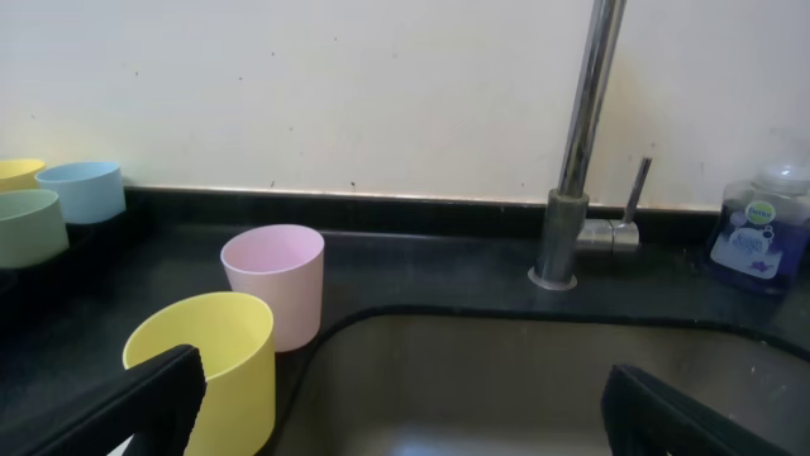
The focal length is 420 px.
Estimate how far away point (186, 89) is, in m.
0.482
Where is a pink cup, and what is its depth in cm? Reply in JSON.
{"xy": [274, 281], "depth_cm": 29.3}
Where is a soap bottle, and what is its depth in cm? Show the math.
Pixel: (757, 234)
Edges: (746, 288), (780, 167)
Apparent span = √((780 − 746)² + (288 − 167)²) = 126 px
Physical span ≈ 12.3 cm
Distance from the camera = focal length × physical span ÷ apparent span = 420 × 12.3 ÷ 126 = 41.0 cm
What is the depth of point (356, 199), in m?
0.505
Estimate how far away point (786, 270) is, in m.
0.405
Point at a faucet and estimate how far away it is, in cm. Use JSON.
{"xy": [576, 151], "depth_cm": 37.4}
